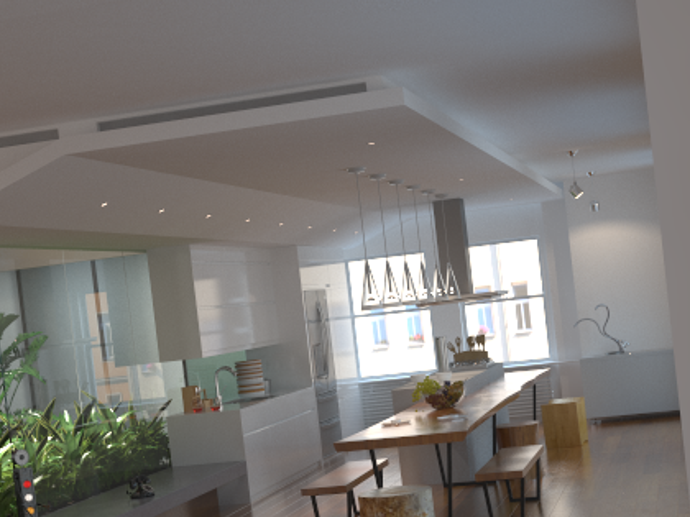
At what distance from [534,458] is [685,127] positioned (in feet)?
24.3

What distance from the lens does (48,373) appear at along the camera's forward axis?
10425mm

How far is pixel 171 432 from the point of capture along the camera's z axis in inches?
494

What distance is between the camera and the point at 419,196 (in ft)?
44.6

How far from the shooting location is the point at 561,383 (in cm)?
1677

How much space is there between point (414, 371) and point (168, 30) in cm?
1198

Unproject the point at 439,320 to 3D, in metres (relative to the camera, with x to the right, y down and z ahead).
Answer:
(1.12, 0.74, 17.18)

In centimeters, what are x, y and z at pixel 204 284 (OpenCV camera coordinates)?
(-123, 23, 1278)

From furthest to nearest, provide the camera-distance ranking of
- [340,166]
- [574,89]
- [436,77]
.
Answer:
[340,166]
[574,89]
[436,77]

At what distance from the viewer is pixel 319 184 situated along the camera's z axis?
11.1 metres

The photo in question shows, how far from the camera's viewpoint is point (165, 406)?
1260 centimetres

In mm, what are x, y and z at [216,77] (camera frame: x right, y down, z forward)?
(-602, -840, 6872)

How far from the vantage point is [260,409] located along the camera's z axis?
42.6 ft

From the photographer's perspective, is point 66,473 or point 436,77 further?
point 66,473

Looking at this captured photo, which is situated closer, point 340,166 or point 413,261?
point 340,166

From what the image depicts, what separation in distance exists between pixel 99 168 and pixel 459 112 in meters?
2.35

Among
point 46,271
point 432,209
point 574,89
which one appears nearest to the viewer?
point 574,89

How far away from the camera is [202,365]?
13710 mm

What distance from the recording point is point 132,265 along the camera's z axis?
40.3 feet

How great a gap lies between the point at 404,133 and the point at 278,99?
1.14 m

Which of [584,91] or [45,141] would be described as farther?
[584,91]

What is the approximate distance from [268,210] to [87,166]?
414 centimetres

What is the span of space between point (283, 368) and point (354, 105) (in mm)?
7931
